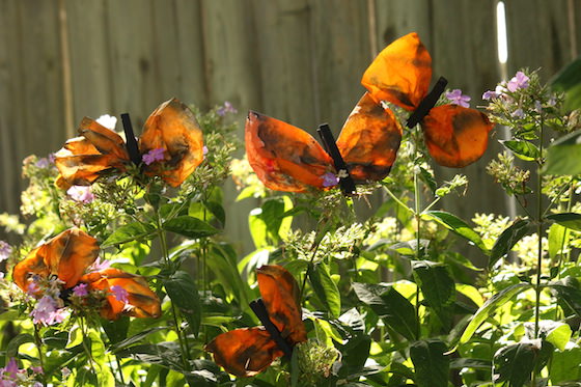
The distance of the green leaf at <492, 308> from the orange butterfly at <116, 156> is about 0.46 metres.
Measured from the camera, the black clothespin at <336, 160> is 1.41 metres away.
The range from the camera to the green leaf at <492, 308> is 1.40 metres.
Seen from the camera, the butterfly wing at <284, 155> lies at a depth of 1.40 metres.
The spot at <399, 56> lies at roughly 1.44 metres from the camera.
